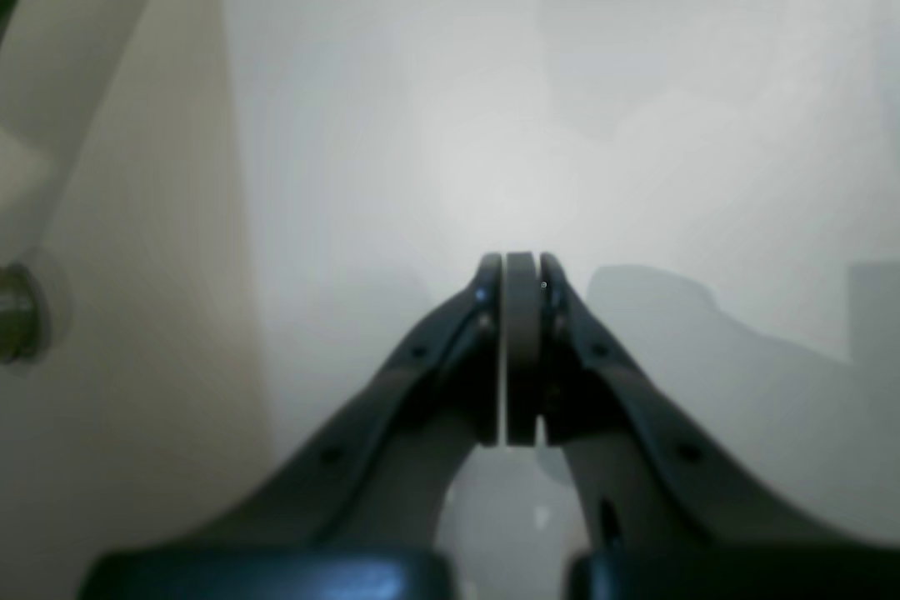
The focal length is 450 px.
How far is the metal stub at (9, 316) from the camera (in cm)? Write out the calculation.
Real size ≈ 5.7 cm
Edge pixels: (9, 265), (9, 361)
Apparent size = 361 − 265 = 96 px
Distance = focal length × real size ÷ apparent size = 450 × 5.7 ÷ 96 = 26.7 cm
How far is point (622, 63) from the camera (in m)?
0.13
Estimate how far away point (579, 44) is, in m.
0.14
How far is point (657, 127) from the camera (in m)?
0.13
